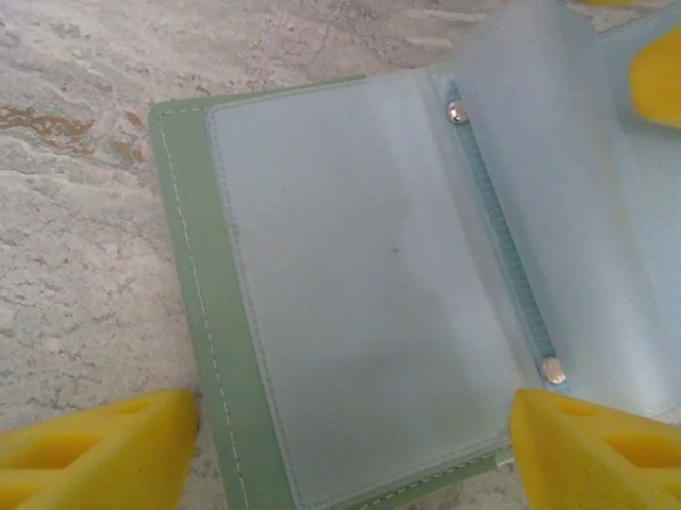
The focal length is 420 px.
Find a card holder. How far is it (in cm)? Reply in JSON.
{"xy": [351, 276], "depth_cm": 10.6}
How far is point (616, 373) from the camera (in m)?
0.097
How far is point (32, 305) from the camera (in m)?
0.097
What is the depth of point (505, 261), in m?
0.110
